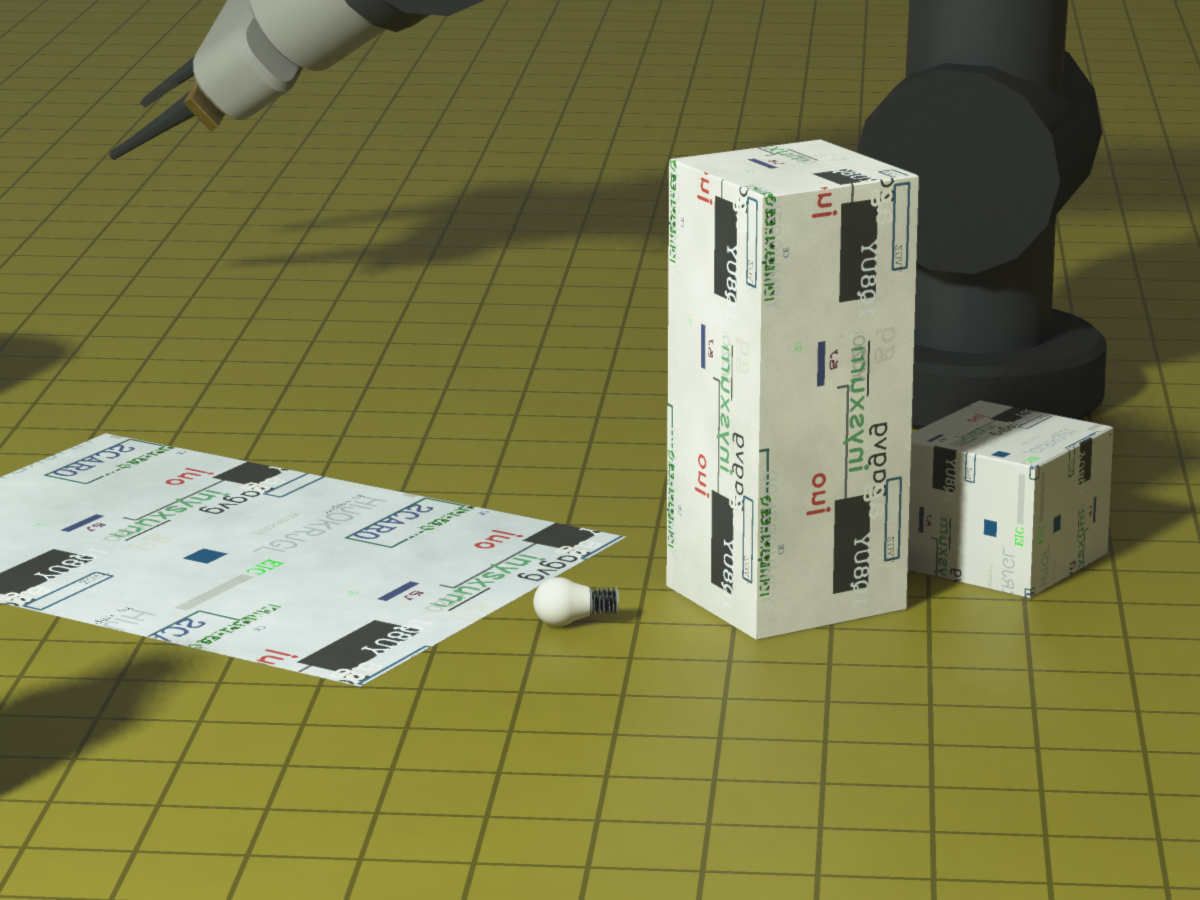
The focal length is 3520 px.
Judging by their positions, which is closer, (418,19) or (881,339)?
(881,339)

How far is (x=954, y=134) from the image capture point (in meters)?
1.692

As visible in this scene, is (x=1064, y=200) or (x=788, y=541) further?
(x=1064, y=200)

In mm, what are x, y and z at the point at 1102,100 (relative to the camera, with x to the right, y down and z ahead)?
(351, -244, 2455)

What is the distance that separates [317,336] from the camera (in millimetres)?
1893

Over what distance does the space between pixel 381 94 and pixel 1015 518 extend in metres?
1.063

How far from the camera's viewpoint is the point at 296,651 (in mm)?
1450

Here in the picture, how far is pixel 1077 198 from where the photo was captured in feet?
7.170

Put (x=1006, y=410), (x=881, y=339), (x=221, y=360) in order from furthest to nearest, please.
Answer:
1. (x=221, y=360)
2. (x=1006, y=410)
3. (x=881, y=339)

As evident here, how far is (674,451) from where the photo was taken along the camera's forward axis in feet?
4.916

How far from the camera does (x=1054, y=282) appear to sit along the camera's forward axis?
1.998m

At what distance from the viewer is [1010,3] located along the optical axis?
5.530 feet

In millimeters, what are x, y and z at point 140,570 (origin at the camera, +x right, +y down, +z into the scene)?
(-201, 53, 1543)

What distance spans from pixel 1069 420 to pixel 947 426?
55 millimetres

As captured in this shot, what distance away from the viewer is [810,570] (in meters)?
1.465

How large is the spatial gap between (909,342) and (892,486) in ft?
0.204

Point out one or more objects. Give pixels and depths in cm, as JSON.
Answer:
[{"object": "box", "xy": [790, 385], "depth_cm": 143.5}]

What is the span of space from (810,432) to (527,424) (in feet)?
1.059
